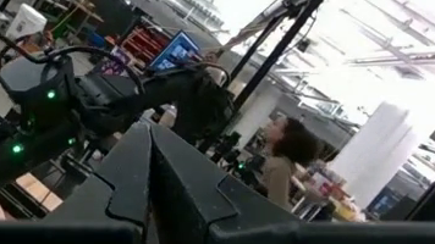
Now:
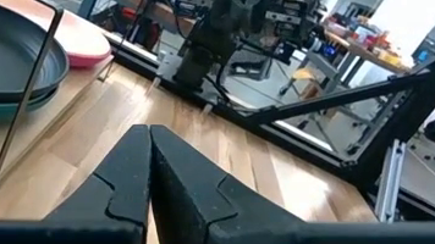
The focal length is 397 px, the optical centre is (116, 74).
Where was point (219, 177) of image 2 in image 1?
on the gripper
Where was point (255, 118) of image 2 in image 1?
out of view
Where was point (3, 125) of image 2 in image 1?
out of view
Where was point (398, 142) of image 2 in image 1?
out of view
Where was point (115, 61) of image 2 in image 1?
hidden
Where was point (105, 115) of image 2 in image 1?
out of view
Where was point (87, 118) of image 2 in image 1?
out of view
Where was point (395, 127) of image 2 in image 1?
out of view
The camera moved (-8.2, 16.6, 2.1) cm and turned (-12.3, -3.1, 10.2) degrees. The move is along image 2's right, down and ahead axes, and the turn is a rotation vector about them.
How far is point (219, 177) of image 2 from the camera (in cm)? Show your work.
Same point in image 1: it moves with the camera, so can't triangulate
Estimated depth: about 7.3 cm
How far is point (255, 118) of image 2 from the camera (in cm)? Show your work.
Same point in image 1: out of view, so can't triangulate
Estimated depth: about 75.3 cm
